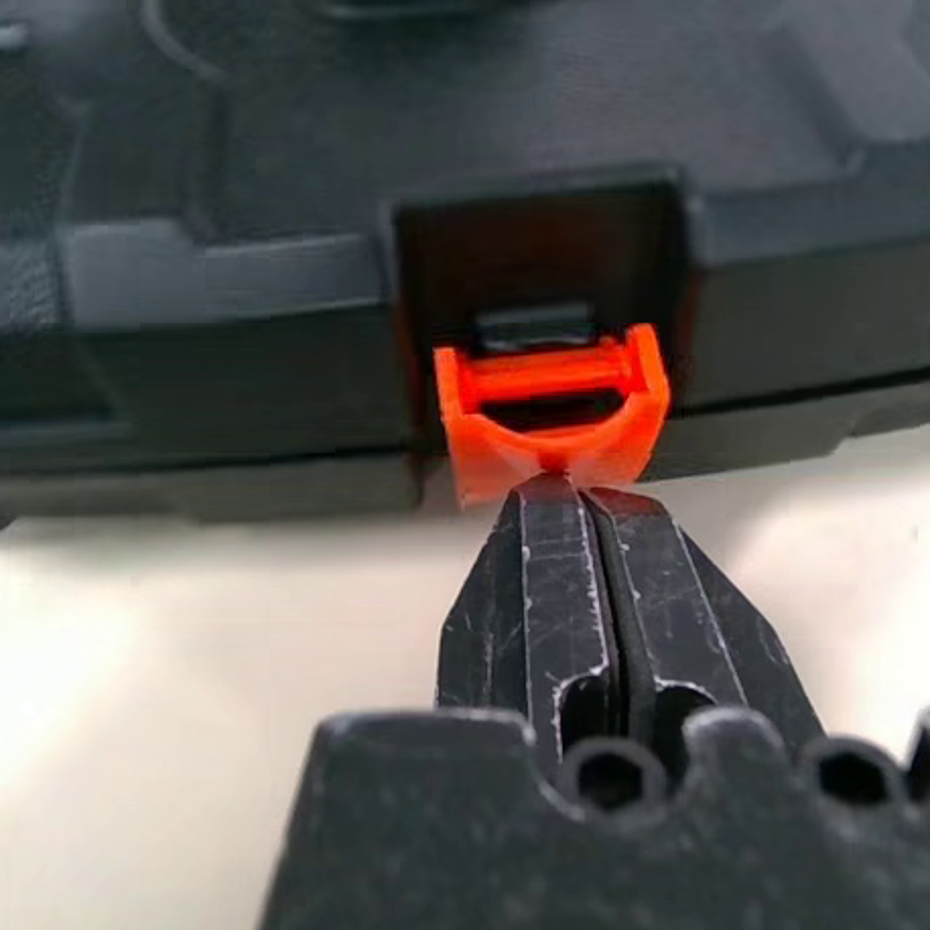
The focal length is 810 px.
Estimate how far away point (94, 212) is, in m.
0.089
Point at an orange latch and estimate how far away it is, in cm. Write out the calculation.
Position in the image: (604, 453)
Opposite edges: (446, 426), (668, 399)
Span in pixels = √((668 - 446)² + (426 - 399)²) = 224 px
True span ≈ 2.6 cm
Depth = focal length × true span / span in pixels = 810 × 2.6 / 224 = 9.4 cm
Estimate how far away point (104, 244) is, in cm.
8.7
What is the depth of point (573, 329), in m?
0.100
